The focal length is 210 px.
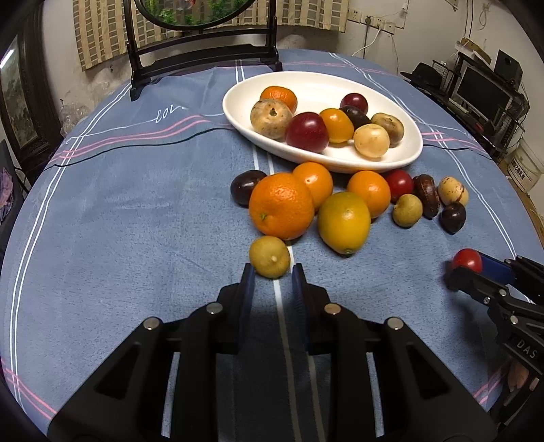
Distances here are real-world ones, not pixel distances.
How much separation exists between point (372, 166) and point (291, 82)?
23.1cm

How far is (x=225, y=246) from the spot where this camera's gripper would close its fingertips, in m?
0.038

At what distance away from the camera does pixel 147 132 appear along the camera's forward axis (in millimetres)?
232

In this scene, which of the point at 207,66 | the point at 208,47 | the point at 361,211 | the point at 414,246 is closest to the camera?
the point at 361,211

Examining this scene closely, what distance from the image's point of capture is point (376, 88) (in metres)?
0.348

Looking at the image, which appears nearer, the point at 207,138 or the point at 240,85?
the point at 207,138

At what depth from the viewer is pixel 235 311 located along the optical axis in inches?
3.12

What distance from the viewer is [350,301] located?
123 millimetres

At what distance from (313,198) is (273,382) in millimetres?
126

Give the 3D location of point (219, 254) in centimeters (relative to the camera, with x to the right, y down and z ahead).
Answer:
(-3.6, 2.7, 14.1)

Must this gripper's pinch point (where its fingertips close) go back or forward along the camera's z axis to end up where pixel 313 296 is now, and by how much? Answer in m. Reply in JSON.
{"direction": "back", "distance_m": 0.040}

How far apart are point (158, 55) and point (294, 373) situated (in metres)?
1.310

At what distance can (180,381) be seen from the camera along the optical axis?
4.2 cm

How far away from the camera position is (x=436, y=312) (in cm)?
11.0

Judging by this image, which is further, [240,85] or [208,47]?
[208,47]

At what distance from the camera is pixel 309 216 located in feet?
0.428

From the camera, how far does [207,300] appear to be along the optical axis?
0.397ft

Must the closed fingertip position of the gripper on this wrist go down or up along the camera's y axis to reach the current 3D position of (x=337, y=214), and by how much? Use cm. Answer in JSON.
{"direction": "up", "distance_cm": 3.6}

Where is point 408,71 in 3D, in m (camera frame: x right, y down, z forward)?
(0.939, -0.992, 0.946)

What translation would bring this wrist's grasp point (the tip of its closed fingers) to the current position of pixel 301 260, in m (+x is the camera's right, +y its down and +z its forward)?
(0.021, -0.004, 0.010)

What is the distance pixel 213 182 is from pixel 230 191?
1.19 inches

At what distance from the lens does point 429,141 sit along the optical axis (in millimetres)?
245

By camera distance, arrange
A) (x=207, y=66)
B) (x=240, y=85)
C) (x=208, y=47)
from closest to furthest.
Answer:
(x=240, y=85), (x=207, y=66), (x=208, y=47)

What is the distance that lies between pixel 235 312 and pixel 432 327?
143 mm

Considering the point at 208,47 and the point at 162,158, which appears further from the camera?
the point at 208,47

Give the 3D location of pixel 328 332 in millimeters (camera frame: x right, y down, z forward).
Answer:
(22, 44, 69)

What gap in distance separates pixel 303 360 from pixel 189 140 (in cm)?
23.6
